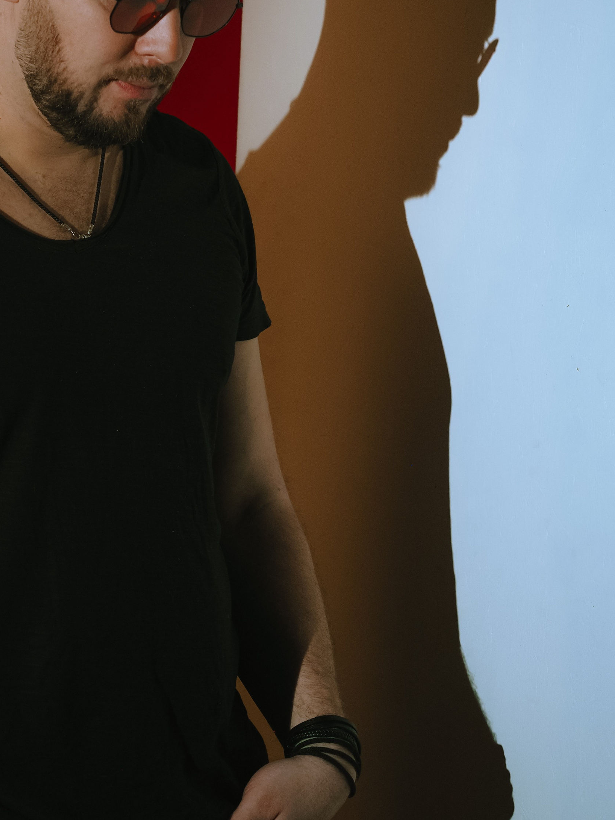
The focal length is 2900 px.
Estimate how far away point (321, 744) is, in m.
2.208
